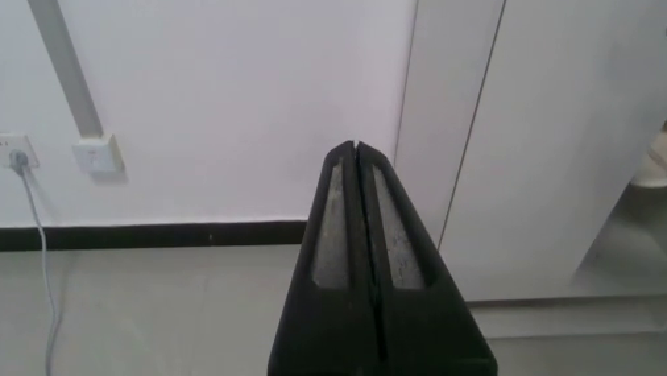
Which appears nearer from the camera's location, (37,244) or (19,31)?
(19,31)

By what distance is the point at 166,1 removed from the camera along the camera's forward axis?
0.60 m

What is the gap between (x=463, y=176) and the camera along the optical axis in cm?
51.3

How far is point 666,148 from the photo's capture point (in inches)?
26.55

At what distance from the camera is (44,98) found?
66.4 centimetres

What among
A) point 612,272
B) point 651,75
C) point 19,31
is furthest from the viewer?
point 612,272

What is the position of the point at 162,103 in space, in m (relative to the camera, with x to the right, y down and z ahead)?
(-0.282, -0.139, 0.691)

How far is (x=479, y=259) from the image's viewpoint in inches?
24.65

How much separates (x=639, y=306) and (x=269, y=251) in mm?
737

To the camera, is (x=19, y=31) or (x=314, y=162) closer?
(x=19, y=31)

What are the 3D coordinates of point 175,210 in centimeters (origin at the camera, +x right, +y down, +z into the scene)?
(-31.2, 4.4, 83.6)

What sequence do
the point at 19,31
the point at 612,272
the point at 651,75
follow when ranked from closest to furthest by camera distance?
the point at 651,75, the point at 19,31, the point at 612,272

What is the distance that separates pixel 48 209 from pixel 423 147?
0.71m

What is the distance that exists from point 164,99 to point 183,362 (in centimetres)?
44.7

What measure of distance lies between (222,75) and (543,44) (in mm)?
464

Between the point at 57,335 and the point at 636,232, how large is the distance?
3.537 ft

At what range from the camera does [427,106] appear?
1.967 ft

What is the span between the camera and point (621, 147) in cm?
51.5

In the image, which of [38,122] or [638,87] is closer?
[638,87]

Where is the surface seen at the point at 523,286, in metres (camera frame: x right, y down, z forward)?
(0.301, 0.157, 0.690)

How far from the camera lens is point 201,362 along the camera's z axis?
2.409ft

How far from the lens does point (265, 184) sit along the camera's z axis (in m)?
0.82

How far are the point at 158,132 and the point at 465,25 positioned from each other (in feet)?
1.72
